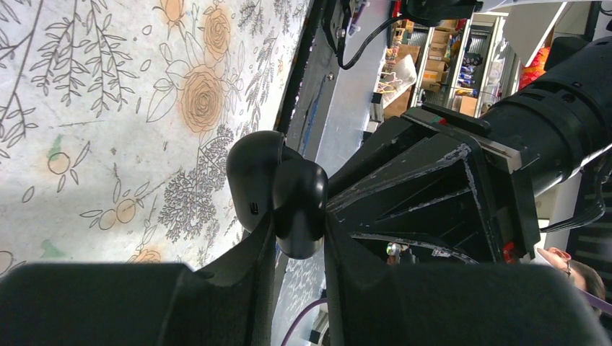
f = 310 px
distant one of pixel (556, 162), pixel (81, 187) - Pixel (556, 162)
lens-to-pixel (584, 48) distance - 7 inches
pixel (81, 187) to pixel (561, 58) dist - 11 inches
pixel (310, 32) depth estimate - 13 inches
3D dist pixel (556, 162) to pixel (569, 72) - 2 inches
